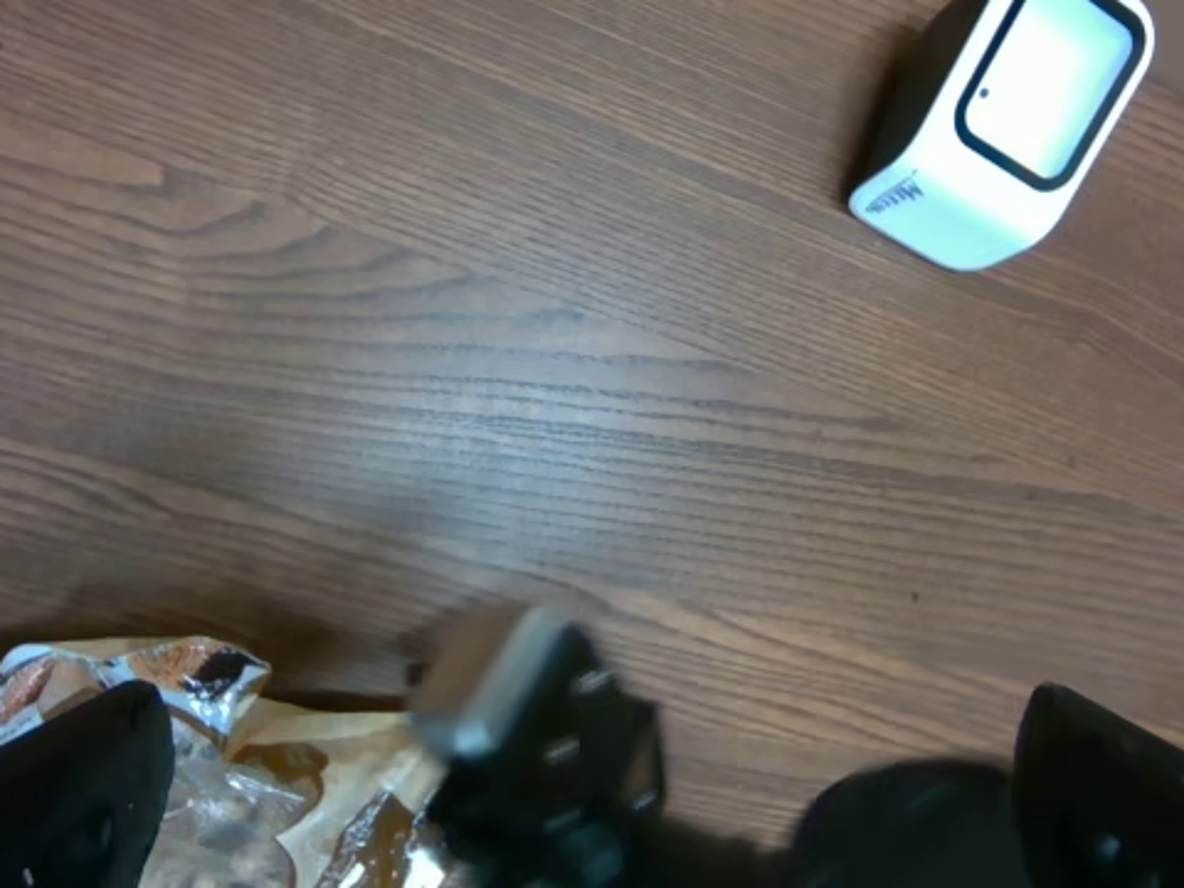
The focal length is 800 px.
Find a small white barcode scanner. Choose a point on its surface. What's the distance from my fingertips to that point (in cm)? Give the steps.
Where the fingertips would meet: at (577, 730), depth ≈ 9.5 cm
Small white barcode scanner: at (1019, 75), depth ≈ 36.3 cm
Ahead = object depth - fingertip depth = 36.3 - 9.5 = 26.8 cm
Right of the fingertips ≈ 20.0 cm
Down from the fingertips ≈ -20.4 cm
Straight-line distance = sqrt(ahead^2 + right^2 + down^2) = sqrt(26.8^2 + 20.0^2 + (-20.4)^2) = 39.2 cm
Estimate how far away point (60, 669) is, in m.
0.27
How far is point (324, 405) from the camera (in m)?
0.34
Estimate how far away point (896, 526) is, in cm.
43.0
